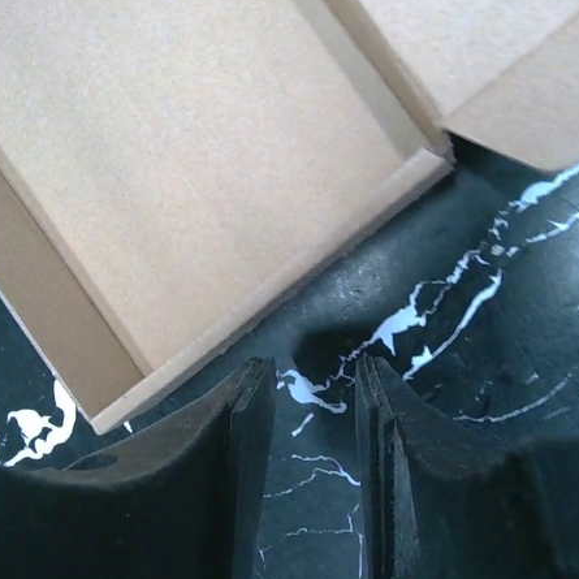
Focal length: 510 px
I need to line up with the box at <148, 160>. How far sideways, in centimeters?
5.4 cm left.

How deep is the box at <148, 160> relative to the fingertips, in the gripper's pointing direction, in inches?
2.5 in.

